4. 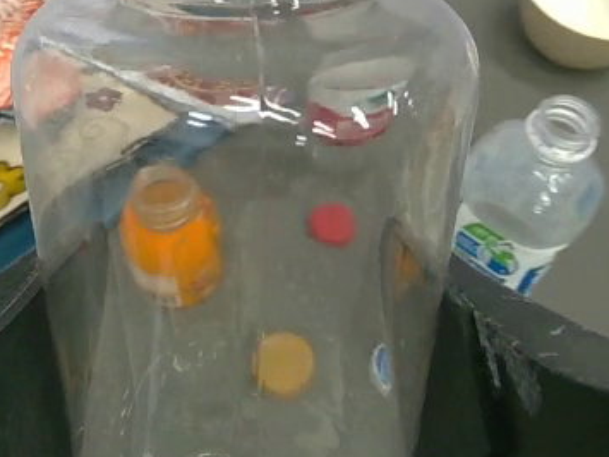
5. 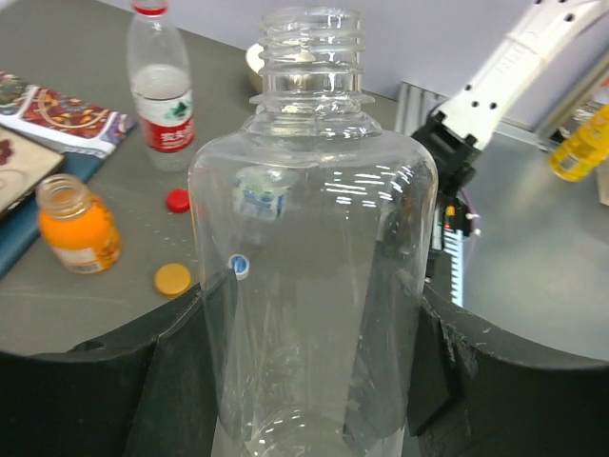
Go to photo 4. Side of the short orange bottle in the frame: left.
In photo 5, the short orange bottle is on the left.
